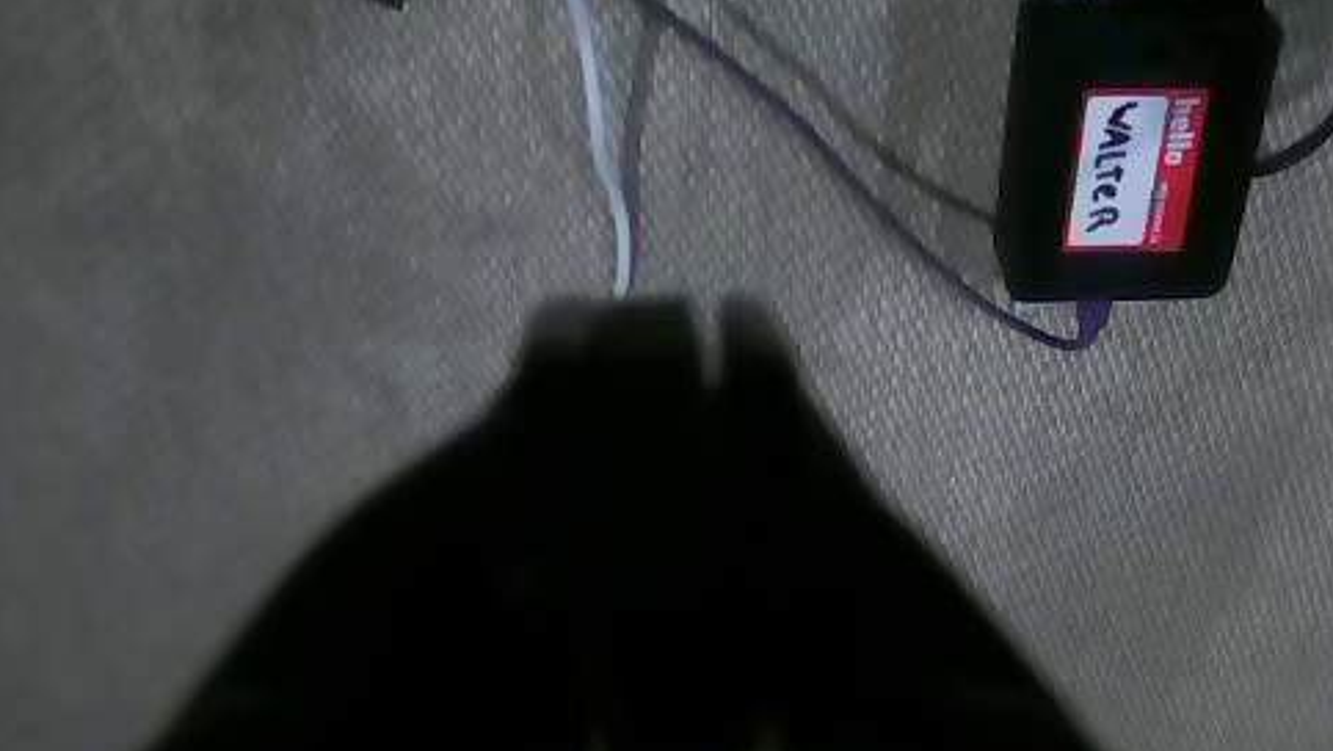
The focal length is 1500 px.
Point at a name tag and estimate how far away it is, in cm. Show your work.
Pixel: (1138, 150)
Opposite edges: (1123, 251), (1147, 90)
Size in pixels = √((1147 − 1123)² + (251 − 90)²) = 163 px
True size ≈ 6.8 cm
Distance from the camera = focal length × true size / size in pixels = 1500 × 6.8 / 163 = 62.6 cm
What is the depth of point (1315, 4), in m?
0.643
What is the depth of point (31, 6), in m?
0.667
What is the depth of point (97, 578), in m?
0.857
